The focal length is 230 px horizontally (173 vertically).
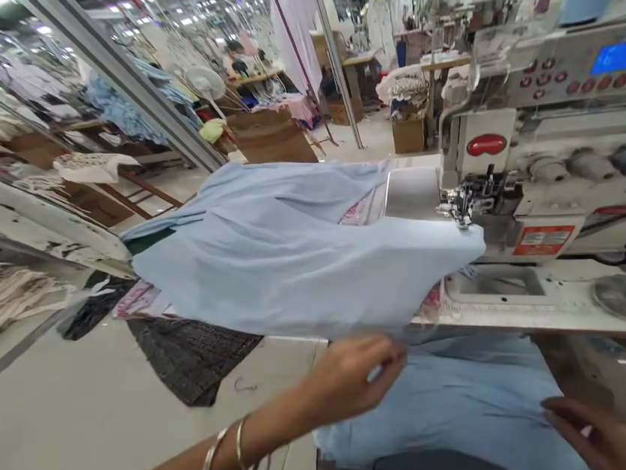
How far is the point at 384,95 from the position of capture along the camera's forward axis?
2.170m

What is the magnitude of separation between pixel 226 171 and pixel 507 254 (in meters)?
0.639

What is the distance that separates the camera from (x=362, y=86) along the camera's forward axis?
11.746 feet

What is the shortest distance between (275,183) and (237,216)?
0.112 m

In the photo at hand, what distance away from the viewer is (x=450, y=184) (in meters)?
0.212

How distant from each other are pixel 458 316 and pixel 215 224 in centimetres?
44.5

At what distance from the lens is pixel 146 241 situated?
580 millimetres

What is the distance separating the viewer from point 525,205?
19.8 centimetres

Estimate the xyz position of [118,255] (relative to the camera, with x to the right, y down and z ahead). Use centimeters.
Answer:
(-32.9, 4.7, 51.1)

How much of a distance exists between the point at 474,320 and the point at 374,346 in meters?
0.139

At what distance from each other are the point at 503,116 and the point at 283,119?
1.974 metres

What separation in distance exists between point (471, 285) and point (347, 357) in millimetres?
219

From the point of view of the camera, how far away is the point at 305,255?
0.386 m

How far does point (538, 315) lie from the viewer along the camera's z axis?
0.224 metres

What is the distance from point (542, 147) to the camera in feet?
0.544

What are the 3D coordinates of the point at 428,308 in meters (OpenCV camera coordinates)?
(0.145, 0.123, 0.270)

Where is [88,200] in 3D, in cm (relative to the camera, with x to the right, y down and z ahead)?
(-167.1, -35.7, 228.9)

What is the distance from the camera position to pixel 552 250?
0.225 m
